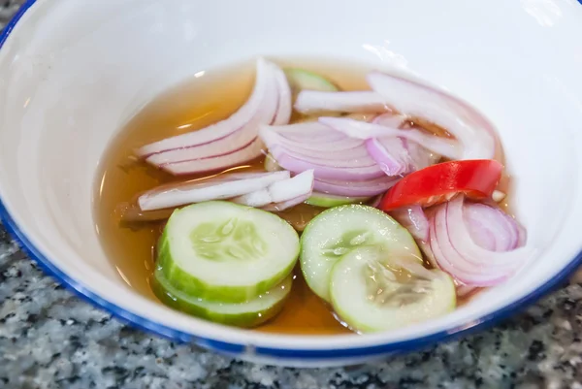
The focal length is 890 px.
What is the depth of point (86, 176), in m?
0.263
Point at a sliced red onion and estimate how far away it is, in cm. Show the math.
Pixel: (208, 190)
Endpoints: (138, 202), (289, 175)
Size in pixels = sqrt((289 - 138)^2 + (202 - 175)^2) = 153 px
Physical size: about 4.4 cm
Depth = focal length * physical size / size in pixels = 890 * 4.4 / 153 = 25.6 cm
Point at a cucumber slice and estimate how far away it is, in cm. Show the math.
Pixel: (226, 251)
Endpoints: (158, 251), (298, 251)
Size in pixels = 298 - 158 = 140 px
Physical size: about 3.5 cm
Depth = focal length * physical size / size in pixels = 890 * 3.5 / 140 = 22.2 cm
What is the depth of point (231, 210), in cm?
23.6
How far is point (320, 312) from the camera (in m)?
0.232
